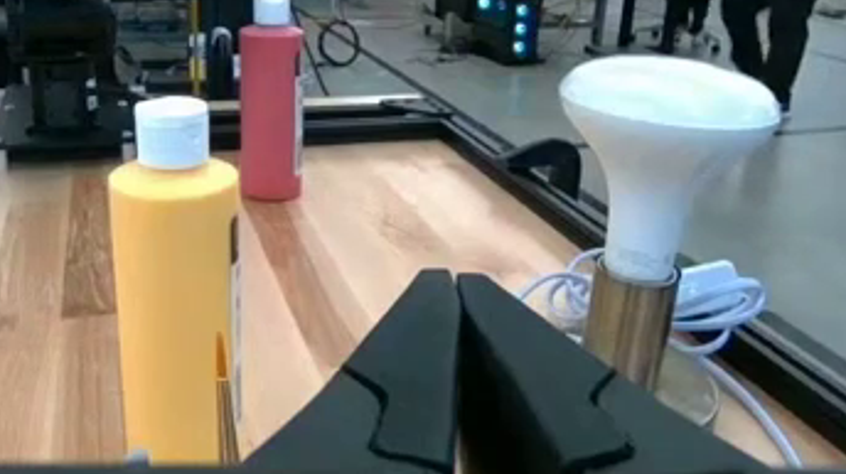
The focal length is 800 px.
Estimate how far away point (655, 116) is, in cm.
32.5
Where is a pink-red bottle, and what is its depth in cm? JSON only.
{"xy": [266, 40], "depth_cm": 60.5}
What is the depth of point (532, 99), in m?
4.284
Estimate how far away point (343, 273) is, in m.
0.539
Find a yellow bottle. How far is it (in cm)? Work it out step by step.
Position in the image: (173, 187)
Endpoints: (115, 282), (236, 280)
Size in pixels = √((236 - 115)² + (282 - 280)²) = 121 px
True size ≈ 4.9 cm
Distance = focal length × true size / size in pixels = 800 × 4.9 / 121 = 32.4 cm
